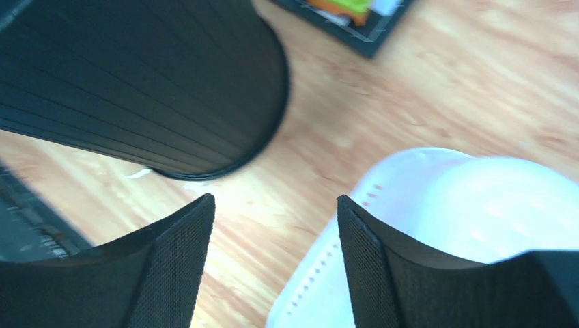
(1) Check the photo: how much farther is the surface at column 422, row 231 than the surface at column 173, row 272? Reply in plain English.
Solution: With the surface at column 173, row 272 set to zero depth, the surface at column 422, row 231 sits at 3.9 inches.
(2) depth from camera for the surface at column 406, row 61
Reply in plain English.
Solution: The camera's distance to the surface at column 406, row 61 comes out to 13.7 inches.
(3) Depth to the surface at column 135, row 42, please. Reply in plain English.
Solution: The surface at column 135, row 42 appears at a camera distance of 5.7 inches.
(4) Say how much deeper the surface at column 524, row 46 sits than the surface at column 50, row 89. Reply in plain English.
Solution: The depth gap between the surface at column 50, row 89 and the farther surface at column 524, row 46 is 7.8 inches.
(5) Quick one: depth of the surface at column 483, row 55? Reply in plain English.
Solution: From the viewpoint of this photo, the surface at column 483, row 55 is 13.2 inches away.
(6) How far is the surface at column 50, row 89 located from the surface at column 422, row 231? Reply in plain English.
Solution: The estimated distance from the surface at column 422, row 231 to the surface at column 50, row 89 is 8.7 inches.
